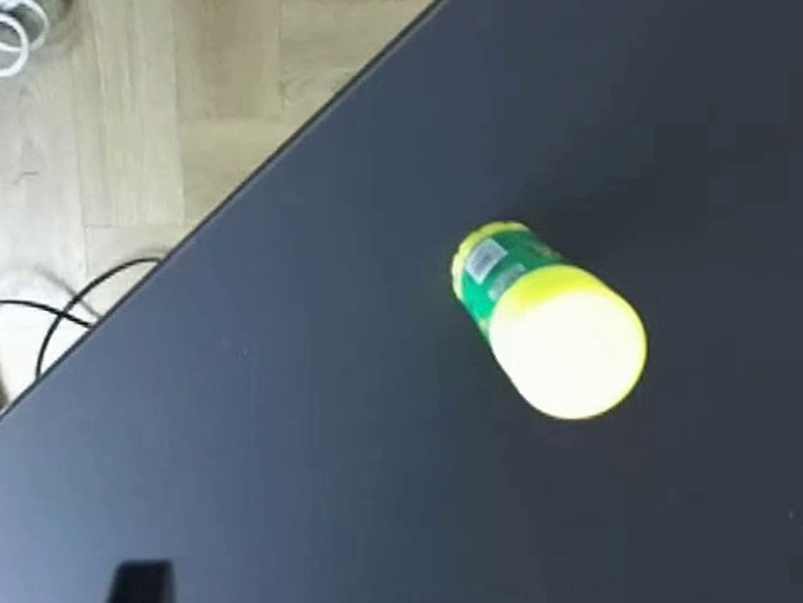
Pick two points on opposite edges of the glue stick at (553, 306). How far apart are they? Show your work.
Physical size ≈ 3.0 cm
Edge pixels: (503, 372), (583, 269)
Apparent size = √((583 − 503)² + (372 − 269)²) = 130 px
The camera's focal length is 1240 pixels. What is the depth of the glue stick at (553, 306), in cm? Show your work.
Distance = focal length × physical size ÷ apparent size = 1240 × 3.0 ÷ 130 = 28.6 cm
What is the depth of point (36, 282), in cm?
114.7
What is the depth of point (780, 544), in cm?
41.5
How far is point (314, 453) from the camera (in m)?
0.408
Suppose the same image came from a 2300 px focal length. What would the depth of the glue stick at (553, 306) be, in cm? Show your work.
Distance = focal length × physical size ÷ apparent size = 2300 × 3.0 ÷ 130 = 53.1 cm
